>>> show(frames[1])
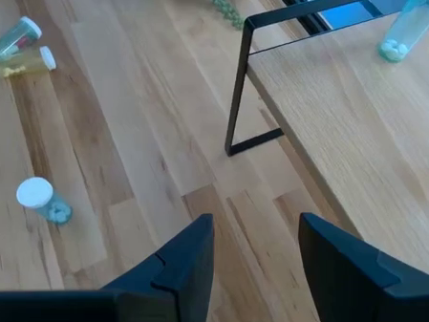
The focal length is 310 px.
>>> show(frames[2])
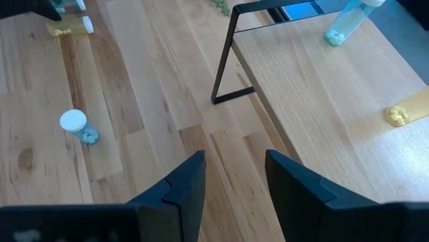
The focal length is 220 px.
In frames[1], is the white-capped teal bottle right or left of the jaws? right
